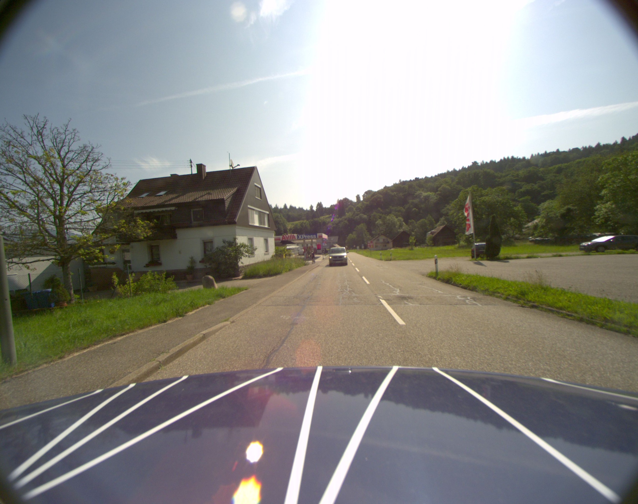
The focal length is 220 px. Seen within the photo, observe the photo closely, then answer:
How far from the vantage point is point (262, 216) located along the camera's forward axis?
77.2 feet

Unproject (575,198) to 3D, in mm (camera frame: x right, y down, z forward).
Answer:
(44300, -9740, 38916)

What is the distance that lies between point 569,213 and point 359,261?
3772 cm

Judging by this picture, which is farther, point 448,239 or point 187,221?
point 448,239

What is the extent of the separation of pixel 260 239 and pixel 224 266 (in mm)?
5407

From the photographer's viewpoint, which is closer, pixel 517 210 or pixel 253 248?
pixel 253 248

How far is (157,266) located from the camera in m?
19.2

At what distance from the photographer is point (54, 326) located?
626 cm

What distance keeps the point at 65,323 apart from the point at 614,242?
36.6 m

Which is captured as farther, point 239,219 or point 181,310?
point 239,219

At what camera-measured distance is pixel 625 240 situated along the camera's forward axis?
20.0m

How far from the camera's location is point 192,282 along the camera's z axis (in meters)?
17.6

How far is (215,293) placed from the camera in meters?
9.04

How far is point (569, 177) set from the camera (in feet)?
140

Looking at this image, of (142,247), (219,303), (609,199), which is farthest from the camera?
(609,199)

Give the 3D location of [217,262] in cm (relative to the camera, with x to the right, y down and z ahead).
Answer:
(-777, 60, 1694)

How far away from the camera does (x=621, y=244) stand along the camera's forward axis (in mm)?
20247

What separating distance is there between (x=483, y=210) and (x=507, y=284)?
6085cm

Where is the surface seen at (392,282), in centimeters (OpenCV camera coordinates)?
(369, 144, 1136)

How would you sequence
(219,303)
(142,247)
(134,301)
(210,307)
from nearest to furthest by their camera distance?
(210,307)
(219,303)
(134,301)
(142,247)

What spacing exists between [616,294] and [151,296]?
1566 centimetres

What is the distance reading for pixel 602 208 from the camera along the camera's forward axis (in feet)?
105

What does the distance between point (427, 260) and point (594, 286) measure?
16642 millimetres
